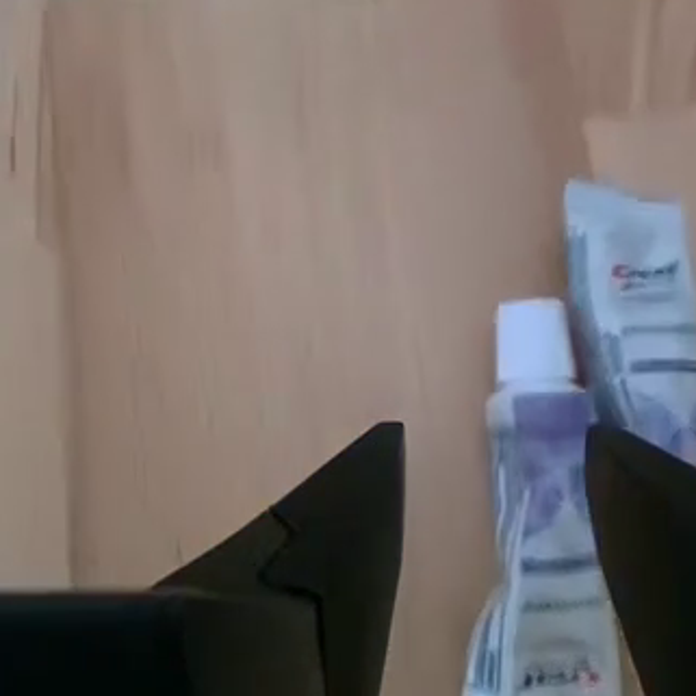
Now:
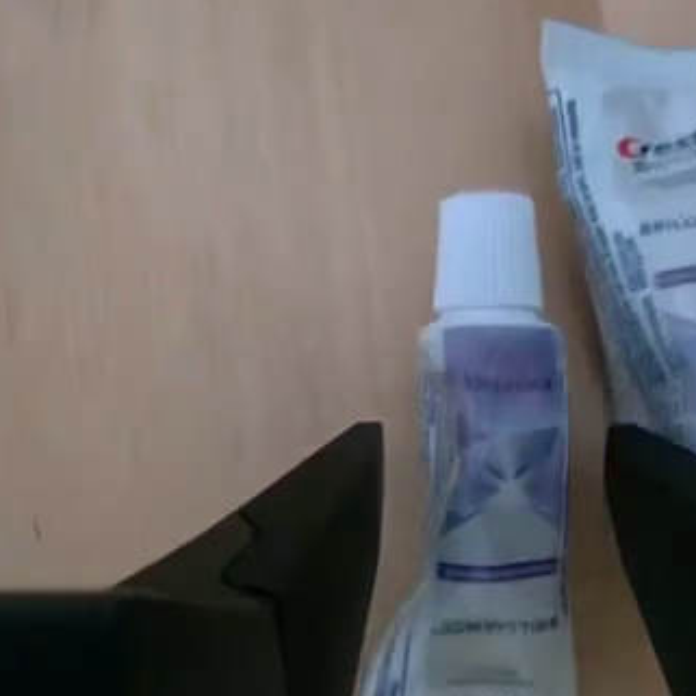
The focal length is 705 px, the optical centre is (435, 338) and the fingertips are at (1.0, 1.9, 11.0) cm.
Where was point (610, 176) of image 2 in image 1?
[605, 291]
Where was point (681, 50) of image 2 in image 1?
[659, 200]
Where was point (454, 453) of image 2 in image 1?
[524, 484]
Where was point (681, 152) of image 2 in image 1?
[658, 278]
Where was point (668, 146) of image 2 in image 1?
[649, 272]
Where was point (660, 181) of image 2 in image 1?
[640, 297]
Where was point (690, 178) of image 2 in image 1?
[662, 298]
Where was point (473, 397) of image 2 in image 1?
[536, 444]
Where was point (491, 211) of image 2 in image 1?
[535, 311]
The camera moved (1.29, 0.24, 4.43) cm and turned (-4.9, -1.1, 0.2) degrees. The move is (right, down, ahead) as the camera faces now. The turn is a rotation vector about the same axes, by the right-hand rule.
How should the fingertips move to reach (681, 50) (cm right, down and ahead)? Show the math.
Match in image 1: (659, 200)
Lens distortion: small
With the camera's turn undone = (659, 200) rotated by (4.9, 1.1, -0.2) degrees = (678, 134)
Parallax in y = 134 - 50 = 84 px
Pixels from centre = 134 - 338 = -204 px
Depth = (focal length × move down - pixels from centre × move ahead) / parallax = (705 × 0.24 - (-204) × 4.43) / 84 = (169.2 - (-903.72)) / 84 = 1072.92 / 84 = 12.8 cm
Right of the camera = (x - centre x) × depth / focal length = (681 - 435) × 12.8 / 705 = 4.5 cm
Down from the camera = (y - centre y) × depth / focal length = (50 - 338) × 12.8 / 705 = -5.2 cm
From the fingertips = (right, down, depth) - fingertips = (4.5, -5.2, 12.8) - (1.0, 1.9, 11.0) = (3.5, -7.1, 1.8) cm
Would the fingertips close on that exact spot? no
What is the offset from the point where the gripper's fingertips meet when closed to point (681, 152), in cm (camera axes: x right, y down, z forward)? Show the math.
Match in image 1: (658, 278)
Lens distortion: small
With the camera's turn undone = (658, 278) rotated by (4.9, 1.1, -0.2) degrees = (675, 215)
Parallax in y = 215 - 152 = 63 px
Pixels from centre = 215 - 338 = -123 px
Depth = (focal length × move down - pixels from centre × move ahead) / parallax = (705 × 0.24 - (-123) × 4.43) / 63 = (169.2 - (-544.89)) / 63 = 714.09 / 63 = 11.3 cm
Right of the camera = (x - centre x) × depth / focal length = (681 - 435) × 11.3 / 705 = 3.9 cm
Down from the camera = (y - centre y) × depth / focal length = (152 - 338) × 11.3 / 705 = -3.0 cm
From the fingertips = (right, down, depth) - fingertips = (3.9, -3.0, 11.3) - (1.0, 1.9, 11.0) = (2.9, -4.9, 0.3) cm
Would the fingertips close on that exact spot? no
